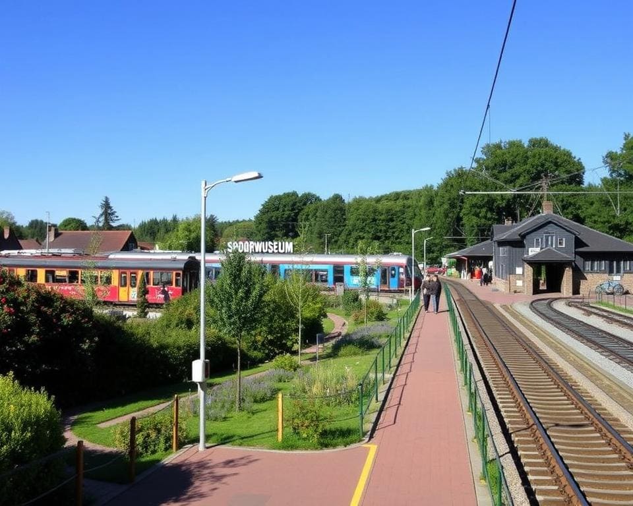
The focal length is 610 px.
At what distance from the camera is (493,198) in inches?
3031

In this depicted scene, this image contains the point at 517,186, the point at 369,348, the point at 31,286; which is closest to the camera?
the point at 31,286

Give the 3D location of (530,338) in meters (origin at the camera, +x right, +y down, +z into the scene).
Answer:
(8.68, 3.49, 24.58)

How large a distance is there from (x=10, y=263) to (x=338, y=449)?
36438 mm

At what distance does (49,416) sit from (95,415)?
7.55m

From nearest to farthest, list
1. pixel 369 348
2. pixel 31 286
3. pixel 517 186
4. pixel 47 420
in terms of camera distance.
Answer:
pixel 47 420 < pixel 31 286 < pixel 369 348 < pixel 517 186

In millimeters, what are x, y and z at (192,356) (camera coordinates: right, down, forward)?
(-4494, 3775, 22016)

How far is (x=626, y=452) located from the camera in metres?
10.0

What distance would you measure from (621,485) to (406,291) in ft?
130

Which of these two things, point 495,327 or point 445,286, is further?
point 445,286

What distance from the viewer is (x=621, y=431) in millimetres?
11555

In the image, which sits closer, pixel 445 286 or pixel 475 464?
pixel 475 464

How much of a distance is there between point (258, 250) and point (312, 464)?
4825cm

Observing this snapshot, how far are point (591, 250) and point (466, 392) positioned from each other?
1477 inches

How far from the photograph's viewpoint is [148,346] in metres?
20.4

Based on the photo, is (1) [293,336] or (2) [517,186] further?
(2) [517,186]

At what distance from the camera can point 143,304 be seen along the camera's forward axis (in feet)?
113

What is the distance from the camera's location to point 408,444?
10.8 meters

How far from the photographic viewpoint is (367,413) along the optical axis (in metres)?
13.1

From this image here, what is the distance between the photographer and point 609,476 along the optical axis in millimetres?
9242

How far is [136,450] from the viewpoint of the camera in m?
11.7

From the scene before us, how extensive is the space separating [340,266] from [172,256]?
12947mm

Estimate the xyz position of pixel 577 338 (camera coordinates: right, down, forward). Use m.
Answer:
(10.29, 3.40, 23.91)
